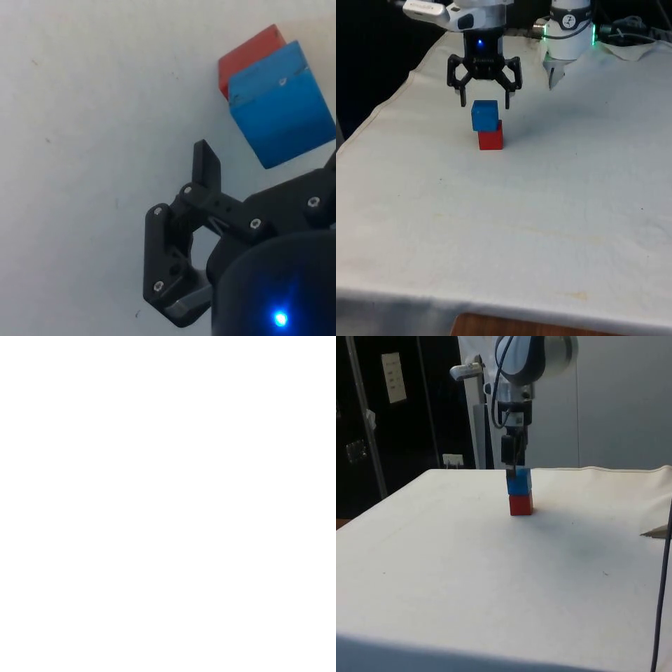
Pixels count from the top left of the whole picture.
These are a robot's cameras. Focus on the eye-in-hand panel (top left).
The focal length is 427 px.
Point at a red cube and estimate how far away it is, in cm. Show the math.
Location: (250, 56)
Edges: (219, 84), (277, 28)
Apparent size = √((277 - 219)² + (84 - 28)²) = 81 px
Actual size ≈ 5.7 cm
Distance from the camera = focal length · actual size / apparent size = 427 · 5.7 / 81 = 30.0 cm
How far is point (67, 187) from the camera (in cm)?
40.0
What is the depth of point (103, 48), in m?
0.32
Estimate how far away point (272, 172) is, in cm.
39.0
